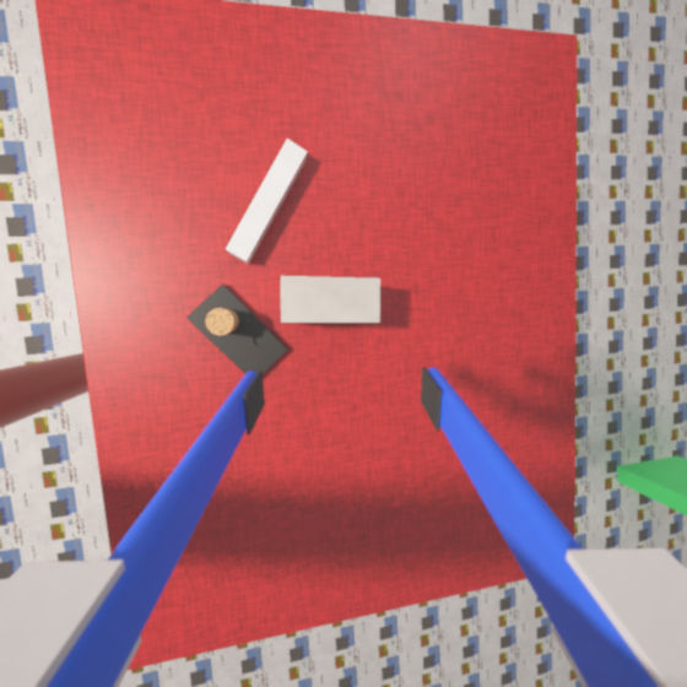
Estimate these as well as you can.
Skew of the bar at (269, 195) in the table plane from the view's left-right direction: 61 degrees
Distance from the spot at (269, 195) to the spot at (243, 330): 15 cm
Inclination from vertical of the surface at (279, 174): 90 degrees
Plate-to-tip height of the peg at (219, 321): 4 cm
